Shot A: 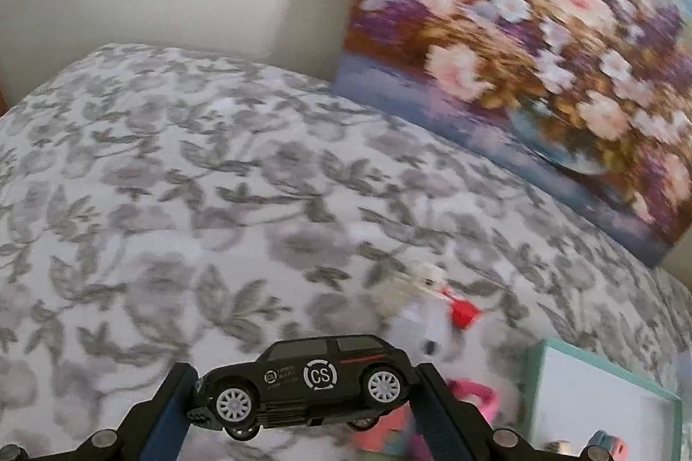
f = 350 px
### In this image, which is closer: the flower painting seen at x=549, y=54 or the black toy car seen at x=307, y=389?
That's the black toy car.

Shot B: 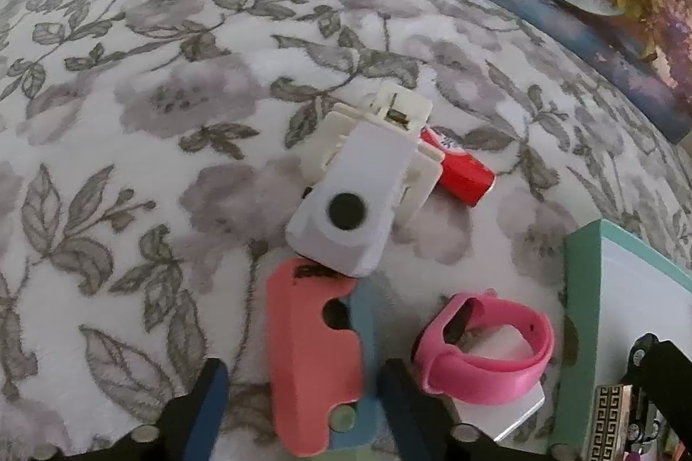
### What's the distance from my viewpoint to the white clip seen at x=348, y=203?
The white clip seen at x=348, y=203 sits about 10.6 centimetres away.

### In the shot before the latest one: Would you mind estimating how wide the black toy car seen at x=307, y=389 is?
Maybe 2.7 centimetres.

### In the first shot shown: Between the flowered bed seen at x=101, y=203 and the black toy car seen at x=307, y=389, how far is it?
Just about 32.2 centimetres.

